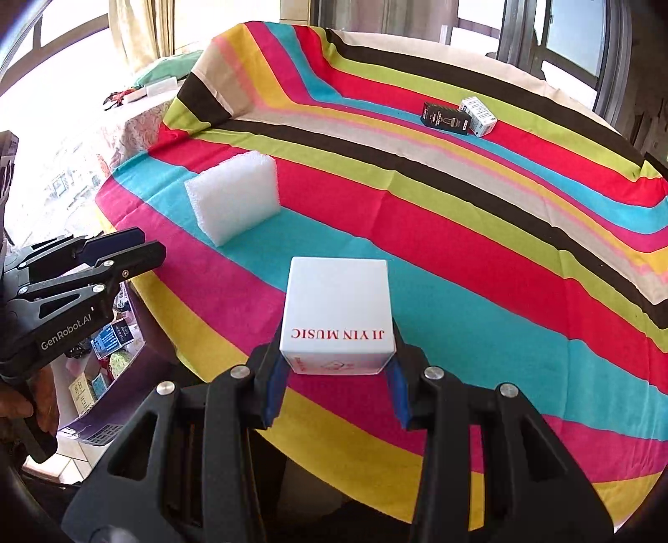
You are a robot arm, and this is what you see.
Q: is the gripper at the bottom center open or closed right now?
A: It's closed around a box, with the jaws held apart by the box between them.
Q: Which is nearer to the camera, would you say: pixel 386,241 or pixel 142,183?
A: Pixel 386,241.
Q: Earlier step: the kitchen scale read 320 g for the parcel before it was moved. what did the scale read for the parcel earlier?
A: It read 320 g.
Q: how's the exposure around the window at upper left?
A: Blown out, very bright
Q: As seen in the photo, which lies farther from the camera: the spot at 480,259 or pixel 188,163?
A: Pixel 188,163.
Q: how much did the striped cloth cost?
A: Can't tell the cloth's price from a photo.
